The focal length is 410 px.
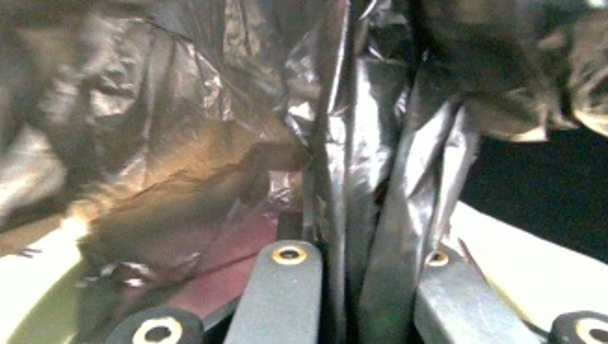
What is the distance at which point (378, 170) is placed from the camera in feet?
0.239

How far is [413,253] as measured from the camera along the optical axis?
0.230 feet

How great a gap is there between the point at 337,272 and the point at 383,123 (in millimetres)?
28

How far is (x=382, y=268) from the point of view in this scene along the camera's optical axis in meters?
0.071

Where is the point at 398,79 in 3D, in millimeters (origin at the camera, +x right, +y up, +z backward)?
(17, 17, -74)

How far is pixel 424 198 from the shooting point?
73mm

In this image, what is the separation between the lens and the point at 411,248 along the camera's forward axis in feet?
0.231

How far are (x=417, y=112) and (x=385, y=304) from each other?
0.035m

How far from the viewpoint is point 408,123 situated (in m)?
0.073

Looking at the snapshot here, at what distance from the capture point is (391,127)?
74 mm

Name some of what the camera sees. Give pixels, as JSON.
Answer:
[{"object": "black bag", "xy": [190, 136]}]

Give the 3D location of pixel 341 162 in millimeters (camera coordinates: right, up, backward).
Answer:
(7, 2, -72)

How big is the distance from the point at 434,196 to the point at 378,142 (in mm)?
14

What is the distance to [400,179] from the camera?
0.072 metres
